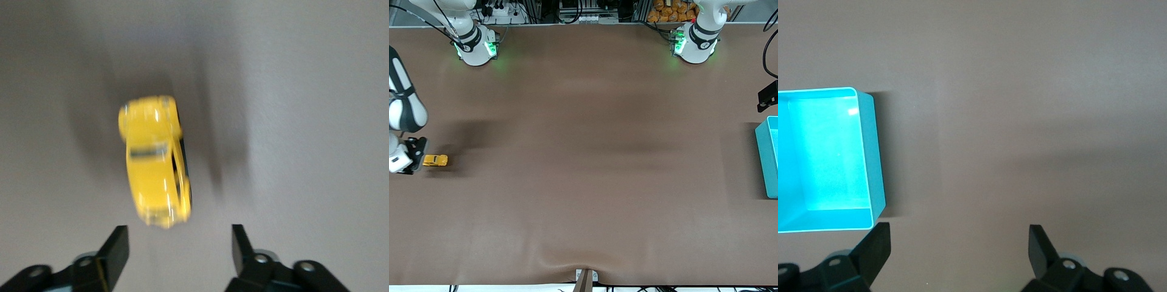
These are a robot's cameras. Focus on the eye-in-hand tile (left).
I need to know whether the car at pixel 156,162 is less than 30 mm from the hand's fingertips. no
